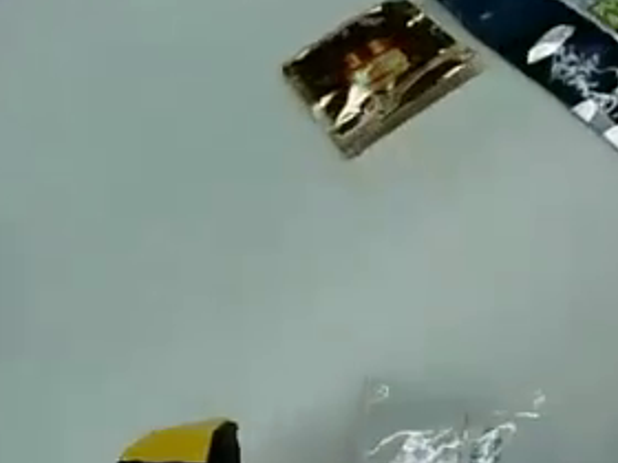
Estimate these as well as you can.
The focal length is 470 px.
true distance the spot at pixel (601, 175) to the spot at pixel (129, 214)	204 mm
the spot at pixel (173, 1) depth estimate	273 mm
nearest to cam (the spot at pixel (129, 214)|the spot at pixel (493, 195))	the spot at pixel (493, 195)
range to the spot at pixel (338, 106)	192 mm
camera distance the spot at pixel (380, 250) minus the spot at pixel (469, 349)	23 mm
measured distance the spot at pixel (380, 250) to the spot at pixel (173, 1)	224 mm
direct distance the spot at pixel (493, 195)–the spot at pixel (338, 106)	76 mm
